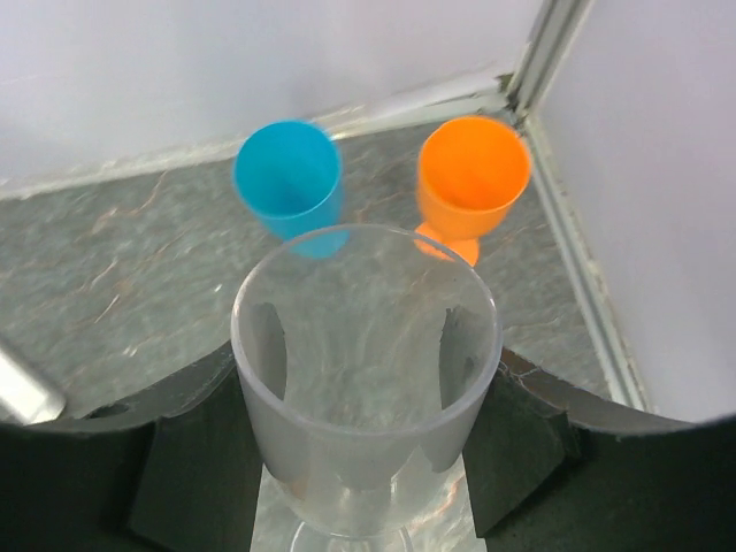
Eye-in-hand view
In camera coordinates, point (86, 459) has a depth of 4.7 centimetres.
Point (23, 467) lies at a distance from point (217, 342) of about 43.8 centimetres.
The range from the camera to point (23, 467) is 4.2 centimetres.
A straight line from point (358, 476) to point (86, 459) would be 5.6 centimetres long.
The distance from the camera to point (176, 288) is 47.9 centimetres.
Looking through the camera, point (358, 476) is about 9.1 centimetres away.
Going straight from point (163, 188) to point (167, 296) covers 13.4 centimetres.
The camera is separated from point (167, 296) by 47.6 centimetres.
